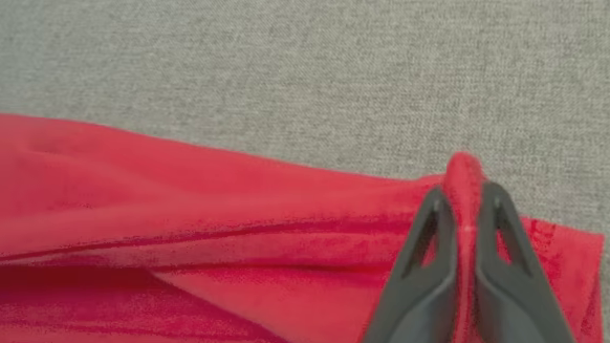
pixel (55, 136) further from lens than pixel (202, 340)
yes
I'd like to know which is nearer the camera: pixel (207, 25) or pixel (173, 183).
pixel (173, 183)
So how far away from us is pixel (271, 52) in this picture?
194 mm
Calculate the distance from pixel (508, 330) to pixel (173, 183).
119 mm
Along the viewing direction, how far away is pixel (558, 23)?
156 mm
